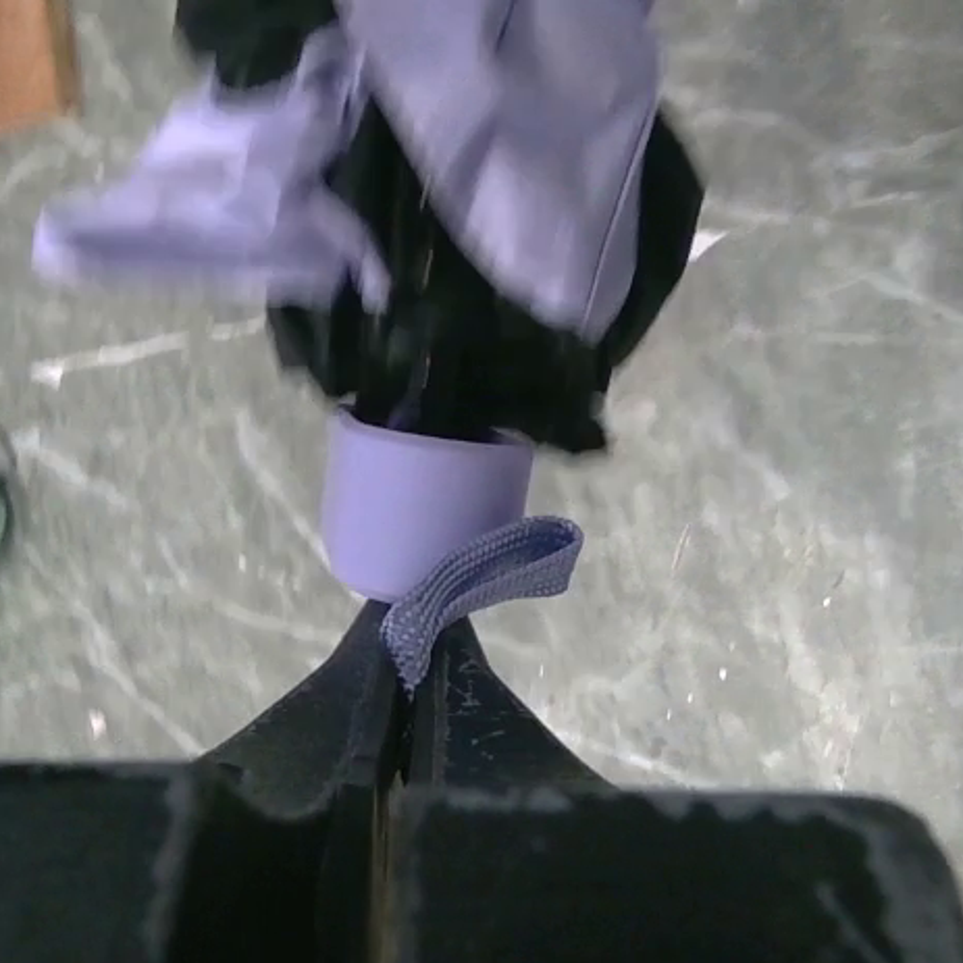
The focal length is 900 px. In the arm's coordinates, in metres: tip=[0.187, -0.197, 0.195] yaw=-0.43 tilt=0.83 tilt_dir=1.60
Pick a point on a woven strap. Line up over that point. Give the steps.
Woven strap: pixel (489, 579)
Spot straight below the gripper: (675, 480)
Offset right in the image: about 0.018 m (measured in the arm's xy plane; from this camera angle, the point appears left of the landing spot)
Offset up in the image: about 0.011 m (measured in the arm's xy plane; from this camera angle, the point appears below the landing spot)
Image right, in the arm's axes = (cos(yaw), sin(yaw)) = (cos(-0.43), sin(-0.43)) = (0.909, -0.417)
Image up, in the arm's axes = (-sin(yaw), cos(yaw)) = (0.417, 0.909)
Move = offset right * image right + offset up * image up = 0.018 * (0.909, -0.417) + 0.011 * (0.417, 0.909) = (0.021, 0.002) m
Goal = tip + move = (0.187, -0.197) + (0.021, 0.002) = (0.208, -0.195) m
Distance to move = sqrt(0.021^2 + 0.002^2) = 0.021 m
Already lined up (within 0.02 m)? 0.021 >= 0.02, so no
